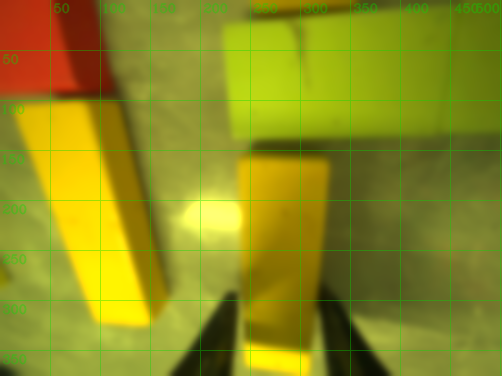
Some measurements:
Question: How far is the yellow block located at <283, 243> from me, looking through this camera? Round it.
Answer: Approx. 0.07 m

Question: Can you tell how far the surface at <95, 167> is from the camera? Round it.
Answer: Approx. 0.08 m

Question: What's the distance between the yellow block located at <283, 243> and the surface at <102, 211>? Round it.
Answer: Approx. 0.07 m

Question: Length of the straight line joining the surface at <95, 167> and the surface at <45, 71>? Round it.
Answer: Approx. 0.03 m

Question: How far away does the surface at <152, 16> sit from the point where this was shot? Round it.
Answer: Approx. 0.07 m

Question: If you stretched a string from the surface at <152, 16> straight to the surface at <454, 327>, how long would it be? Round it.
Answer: Approx. 0.17 m

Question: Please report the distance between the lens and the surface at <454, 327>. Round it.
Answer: Approx. 0.09 m

